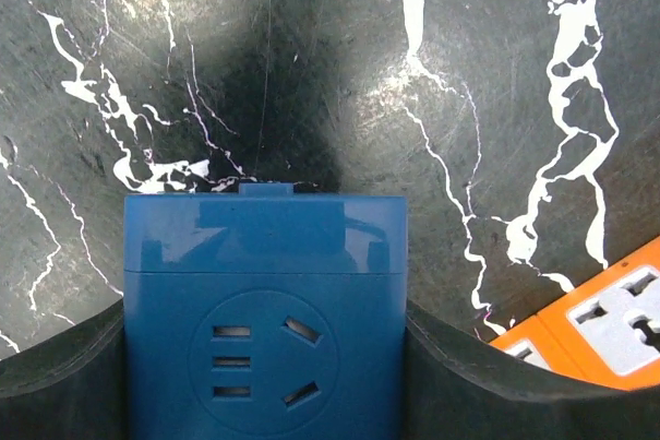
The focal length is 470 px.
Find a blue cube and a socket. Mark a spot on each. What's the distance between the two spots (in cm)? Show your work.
Blue cube: at (266, 268), depth ≈ 10.0 cm
Socket: at (643, 317), depth ≈ 16.1 cm
Offset in the image plane ≈ 13.1 cm
Depth offset = 16.1 − 10.0 = 6.1 cm
Total distance = √(offset in the image plane² + depth offset²) = √(13.1² + 6.1²) = 14.5 cm
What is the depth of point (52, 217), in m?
0.163
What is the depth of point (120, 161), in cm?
15.3
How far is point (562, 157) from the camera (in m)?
0.158
